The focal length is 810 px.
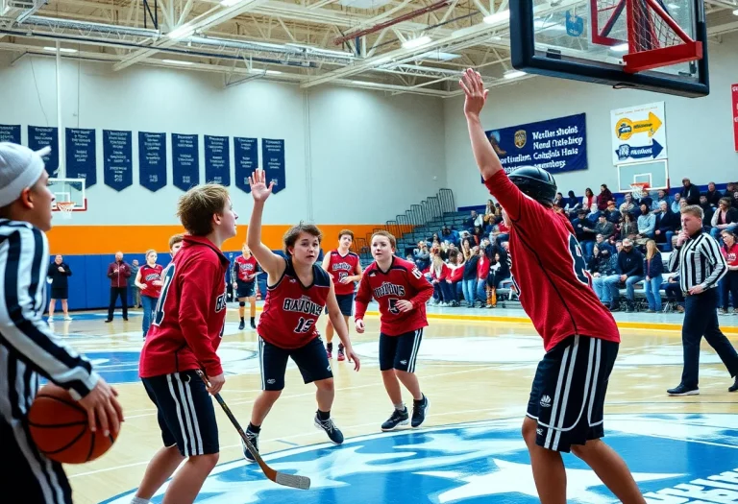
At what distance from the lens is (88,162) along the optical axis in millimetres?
25625

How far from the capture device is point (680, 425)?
261 inches

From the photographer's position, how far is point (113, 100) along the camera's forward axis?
2625 cm

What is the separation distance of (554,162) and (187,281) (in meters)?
26.4

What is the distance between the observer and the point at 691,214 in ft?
26.4

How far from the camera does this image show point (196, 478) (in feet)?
12.8

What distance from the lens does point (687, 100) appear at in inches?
981

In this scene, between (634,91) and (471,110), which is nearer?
(471,110)

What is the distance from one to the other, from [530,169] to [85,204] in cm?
2139

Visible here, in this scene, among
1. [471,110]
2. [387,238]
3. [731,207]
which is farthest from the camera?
[731,207]

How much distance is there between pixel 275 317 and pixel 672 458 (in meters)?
2.99

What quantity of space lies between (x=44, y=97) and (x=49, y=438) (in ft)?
81.8

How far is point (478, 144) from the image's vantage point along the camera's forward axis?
375 centimetres

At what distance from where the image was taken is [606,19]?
19.6 ft

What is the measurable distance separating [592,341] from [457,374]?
662 centimetres

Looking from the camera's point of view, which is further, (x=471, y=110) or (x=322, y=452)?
(x=322, y=452)

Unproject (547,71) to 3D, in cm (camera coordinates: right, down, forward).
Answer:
(118, -120, 536)

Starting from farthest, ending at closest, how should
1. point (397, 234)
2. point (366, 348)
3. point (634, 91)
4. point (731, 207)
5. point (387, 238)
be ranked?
point (397, 234) → point (634, 91) → point (731, 207) → point (366, 348) → point (387, 238)

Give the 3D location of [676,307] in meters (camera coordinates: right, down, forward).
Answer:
(6.75, 1.22, 17.77)

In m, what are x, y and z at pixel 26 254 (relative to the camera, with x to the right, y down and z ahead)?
(-0.98, 0.01, 2.31)

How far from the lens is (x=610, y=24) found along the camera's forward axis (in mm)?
5961

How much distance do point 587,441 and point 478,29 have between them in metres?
19.6

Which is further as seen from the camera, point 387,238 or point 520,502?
point 387,238
